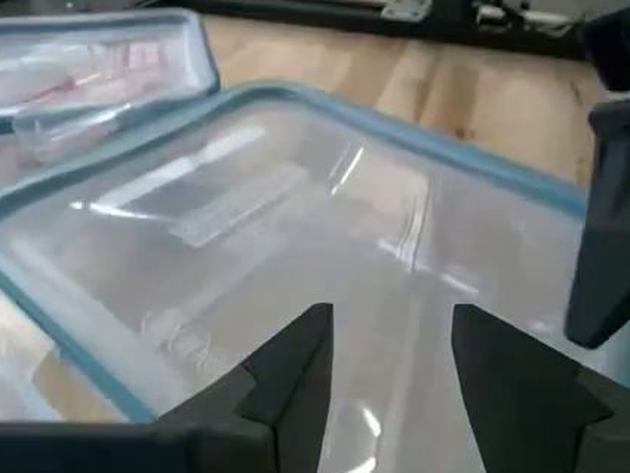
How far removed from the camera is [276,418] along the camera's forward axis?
59 mm

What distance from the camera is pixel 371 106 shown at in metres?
0.432

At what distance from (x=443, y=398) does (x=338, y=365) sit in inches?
1.97

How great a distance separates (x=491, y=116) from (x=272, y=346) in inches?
15.56

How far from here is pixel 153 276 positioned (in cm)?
25.7

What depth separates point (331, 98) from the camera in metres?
0.397

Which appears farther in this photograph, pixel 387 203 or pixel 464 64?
pixel 464 64

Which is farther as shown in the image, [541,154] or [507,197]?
[541,154]

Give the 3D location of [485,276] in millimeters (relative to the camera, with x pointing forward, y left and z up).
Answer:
(264, -96, -23)

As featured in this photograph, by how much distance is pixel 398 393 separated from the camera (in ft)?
0.695

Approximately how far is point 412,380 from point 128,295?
5.73 inches

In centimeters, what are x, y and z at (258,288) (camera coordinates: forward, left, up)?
(25.7, 2.9, -2.8)

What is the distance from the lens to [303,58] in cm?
51.9

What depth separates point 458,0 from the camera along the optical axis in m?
0.545

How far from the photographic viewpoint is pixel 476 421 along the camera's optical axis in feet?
0.299

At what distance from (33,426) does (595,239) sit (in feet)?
0.500

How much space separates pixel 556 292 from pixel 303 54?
0.388 m

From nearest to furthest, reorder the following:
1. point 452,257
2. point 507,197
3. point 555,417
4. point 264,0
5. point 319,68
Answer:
point 555,417
point 452,257
point 507,197
point 319,68
point 264,0

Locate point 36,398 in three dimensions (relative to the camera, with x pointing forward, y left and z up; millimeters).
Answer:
(216, 121, -70)

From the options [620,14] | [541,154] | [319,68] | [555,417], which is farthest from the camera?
[319,68]

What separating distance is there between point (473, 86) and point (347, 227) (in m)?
0.261

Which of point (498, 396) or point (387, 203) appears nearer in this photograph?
point (498, 396)

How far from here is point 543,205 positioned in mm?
312
